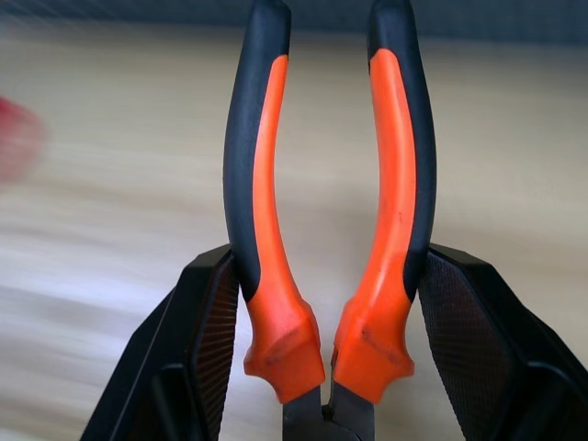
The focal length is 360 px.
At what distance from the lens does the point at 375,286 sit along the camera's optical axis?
0.081 m

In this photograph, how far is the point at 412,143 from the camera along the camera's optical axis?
0.273 ft

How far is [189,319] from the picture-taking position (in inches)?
2.55

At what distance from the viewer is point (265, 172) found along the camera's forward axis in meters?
0.082

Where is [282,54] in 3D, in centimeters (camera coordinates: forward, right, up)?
(8.5, -0.2, 3.9)

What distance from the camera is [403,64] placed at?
0.085 metres

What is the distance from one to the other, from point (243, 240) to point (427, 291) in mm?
45

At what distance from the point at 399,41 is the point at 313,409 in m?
0.087

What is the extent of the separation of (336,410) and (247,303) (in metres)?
0.031

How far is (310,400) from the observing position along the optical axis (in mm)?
80

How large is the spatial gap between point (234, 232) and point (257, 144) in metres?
0.021

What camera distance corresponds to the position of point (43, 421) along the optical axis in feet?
0.477

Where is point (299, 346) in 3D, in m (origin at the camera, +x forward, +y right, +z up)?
(0.080, 0.002, -0.028)

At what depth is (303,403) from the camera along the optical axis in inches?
3.15
